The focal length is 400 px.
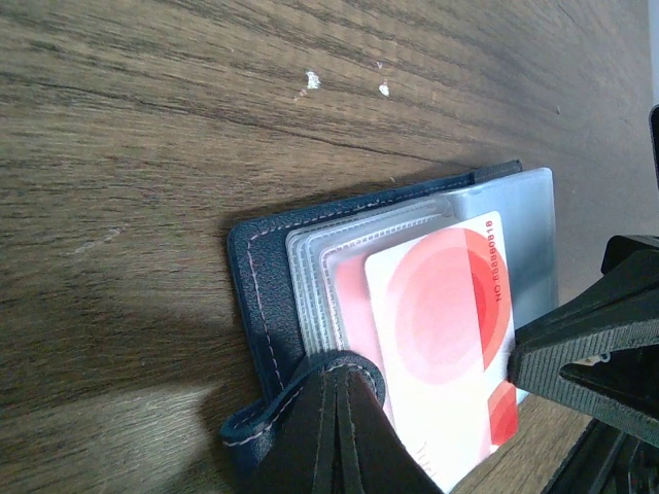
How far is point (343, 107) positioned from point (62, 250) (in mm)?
84

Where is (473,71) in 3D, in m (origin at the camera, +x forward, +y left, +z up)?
(0.182, -0.063, 0.081)

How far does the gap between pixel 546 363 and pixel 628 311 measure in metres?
0.033

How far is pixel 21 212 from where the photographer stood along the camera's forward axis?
0.216 ft

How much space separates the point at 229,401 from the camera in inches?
3.58

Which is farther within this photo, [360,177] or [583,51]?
[583,51]

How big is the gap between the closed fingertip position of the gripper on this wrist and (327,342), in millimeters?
13

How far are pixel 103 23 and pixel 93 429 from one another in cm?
7.6

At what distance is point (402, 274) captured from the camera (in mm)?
111

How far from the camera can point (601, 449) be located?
321mm

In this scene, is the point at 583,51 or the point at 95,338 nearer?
the point at 95,338

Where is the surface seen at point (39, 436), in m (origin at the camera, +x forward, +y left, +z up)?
(0.067, 0.049, -0.031)

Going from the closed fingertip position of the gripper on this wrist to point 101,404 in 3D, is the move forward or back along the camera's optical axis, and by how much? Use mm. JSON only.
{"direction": "back", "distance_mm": 22}

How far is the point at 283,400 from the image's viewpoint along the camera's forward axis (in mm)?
91

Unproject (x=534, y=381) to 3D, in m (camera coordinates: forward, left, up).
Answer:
(0.135, -0.068, -0.044)

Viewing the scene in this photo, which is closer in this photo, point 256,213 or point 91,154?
point 91,154

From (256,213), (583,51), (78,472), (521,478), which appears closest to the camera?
(78,472)

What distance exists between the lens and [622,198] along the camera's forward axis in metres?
0.404

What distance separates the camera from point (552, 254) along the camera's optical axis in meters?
0.174

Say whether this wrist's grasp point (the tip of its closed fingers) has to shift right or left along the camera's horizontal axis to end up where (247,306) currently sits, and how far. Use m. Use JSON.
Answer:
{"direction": "left", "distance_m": 0.020}

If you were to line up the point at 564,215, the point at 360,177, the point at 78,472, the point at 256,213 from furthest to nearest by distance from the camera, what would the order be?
the point at 564,215, the point at 360,177, the point at 256,213, the point at 78,472

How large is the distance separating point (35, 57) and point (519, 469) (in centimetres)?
24.7

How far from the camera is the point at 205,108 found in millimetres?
90

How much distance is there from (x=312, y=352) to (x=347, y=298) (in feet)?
0.051

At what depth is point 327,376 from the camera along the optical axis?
8.8 cm

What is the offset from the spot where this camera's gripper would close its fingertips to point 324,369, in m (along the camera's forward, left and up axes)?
(0.002, 0.003, 0.006)

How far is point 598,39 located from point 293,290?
1.346ft
